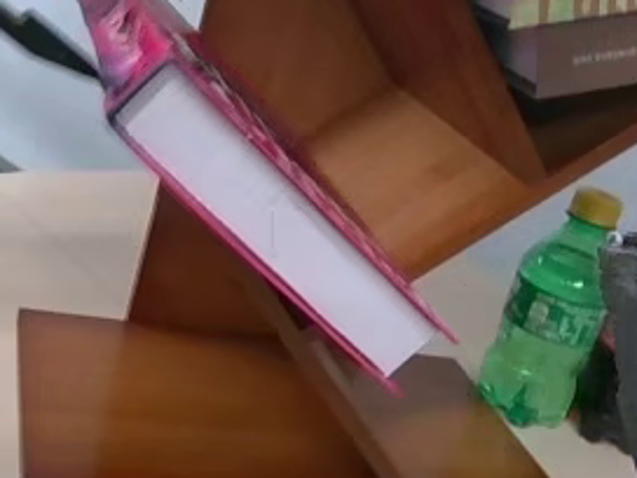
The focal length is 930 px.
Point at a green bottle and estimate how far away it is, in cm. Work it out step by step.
Pixel: (551, 340)
Edges: (515, 424), (597, 187)
Size in pixels = sqrt((597 - 515)**2 + (424 - 187)**2) = 251 px
True size ~ 15.4 cm
Distance = focal length * true size / size in pixels = 930 * 15.4 / 251 = 57.1 cm
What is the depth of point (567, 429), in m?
0.585
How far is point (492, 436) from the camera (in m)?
0.543
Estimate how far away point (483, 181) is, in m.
0.430
